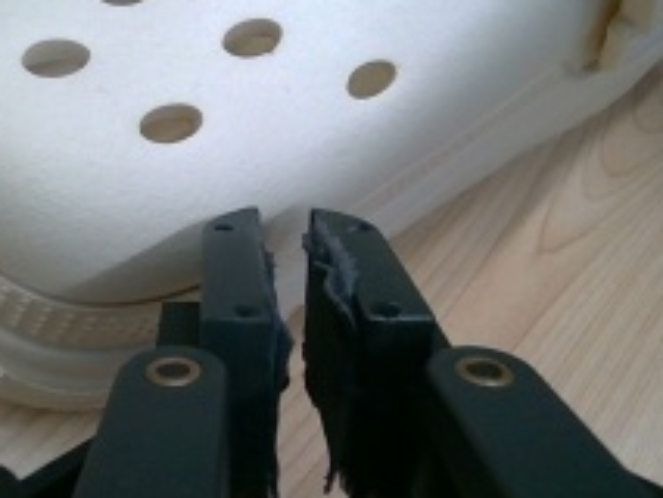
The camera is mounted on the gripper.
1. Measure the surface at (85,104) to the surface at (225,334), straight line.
around 4.2 cm
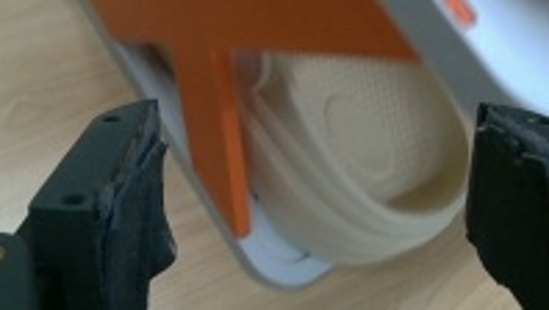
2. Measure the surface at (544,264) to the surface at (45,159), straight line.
around 21.8 cm
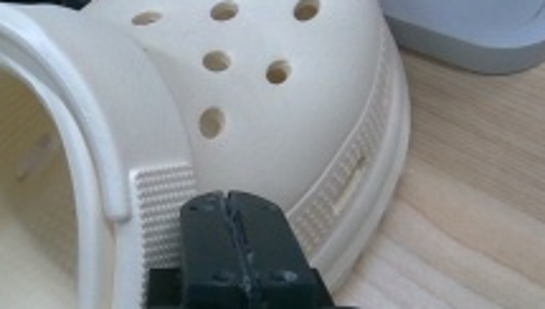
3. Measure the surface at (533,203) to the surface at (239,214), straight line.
around 11.8 cm
